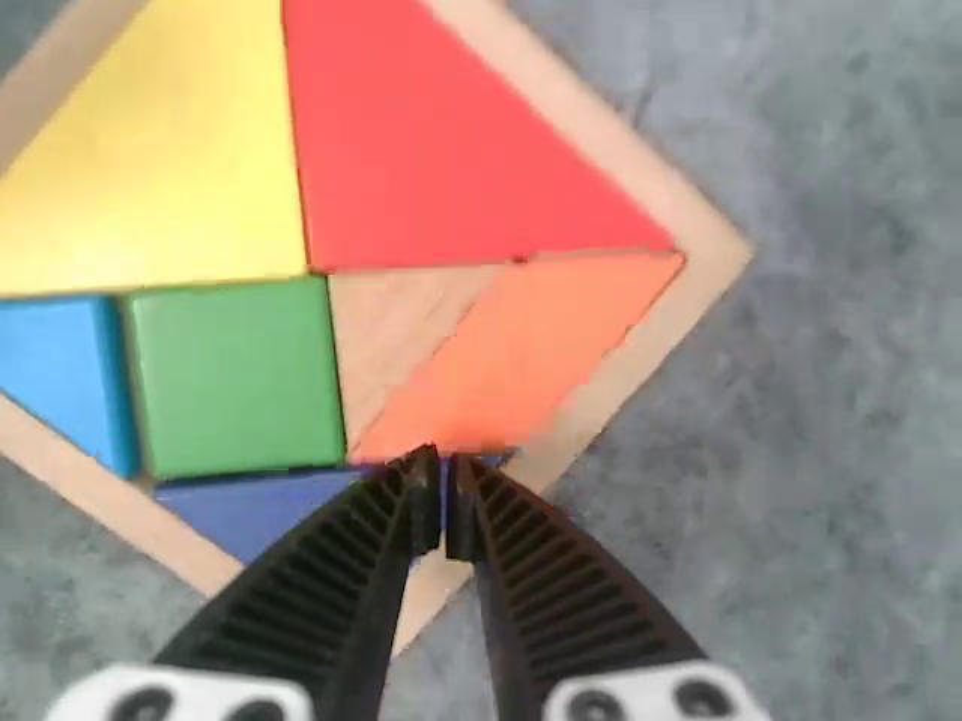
[INFO] grip width for the green square located at (235, 367) (cm): 3.6
[INFO] the yellow triangle located at (158, 179) depth from viewpoint (cm): 11.8
